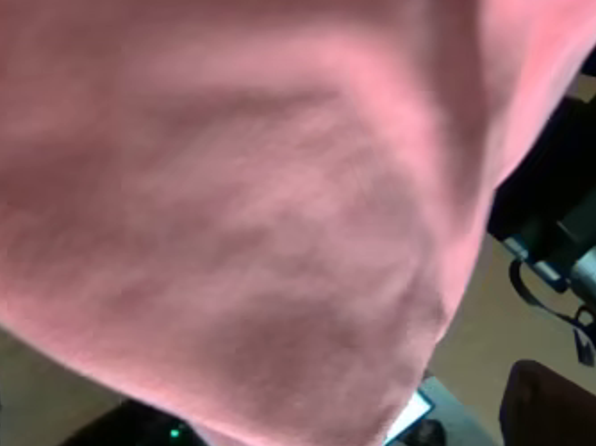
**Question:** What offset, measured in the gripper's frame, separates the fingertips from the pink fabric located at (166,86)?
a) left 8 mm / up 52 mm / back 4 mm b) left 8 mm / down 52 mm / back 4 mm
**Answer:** a)

